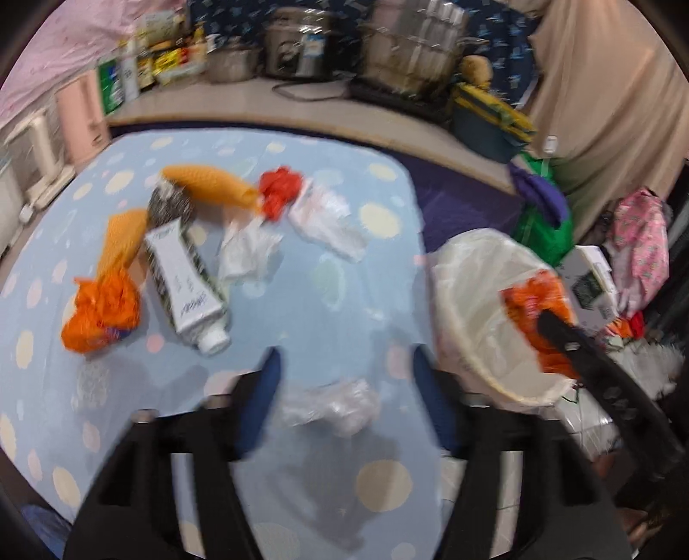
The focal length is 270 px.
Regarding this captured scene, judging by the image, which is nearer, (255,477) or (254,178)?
(255,477)

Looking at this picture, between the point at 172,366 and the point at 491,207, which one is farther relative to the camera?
the point at 491,207

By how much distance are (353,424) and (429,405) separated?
0.146m

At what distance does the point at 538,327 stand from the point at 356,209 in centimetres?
28.1

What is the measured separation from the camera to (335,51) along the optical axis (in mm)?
618

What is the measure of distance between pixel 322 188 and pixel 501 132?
0.472 metres

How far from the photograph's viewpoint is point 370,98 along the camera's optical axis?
578 mm

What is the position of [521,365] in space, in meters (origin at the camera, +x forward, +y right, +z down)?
(0.361, 0.299, 0.147)

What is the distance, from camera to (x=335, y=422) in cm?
20.5

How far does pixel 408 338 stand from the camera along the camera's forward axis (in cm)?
27.1

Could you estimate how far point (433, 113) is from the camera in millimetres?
577

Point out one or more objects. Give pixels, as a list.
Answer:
- clear plastic wrap [330, 405]

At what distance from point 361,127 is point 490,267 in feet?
1.211

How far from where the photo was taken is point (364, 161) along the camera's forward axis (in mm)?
454

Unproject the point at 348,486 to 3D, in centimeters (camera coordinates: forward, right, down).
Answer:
(17.3, 0.2, 17.4)

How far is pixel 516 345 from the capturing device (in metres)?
0.393

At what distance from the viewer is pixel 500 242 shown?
1.170 feet

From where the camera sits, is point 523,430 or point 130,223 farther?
point 130,223
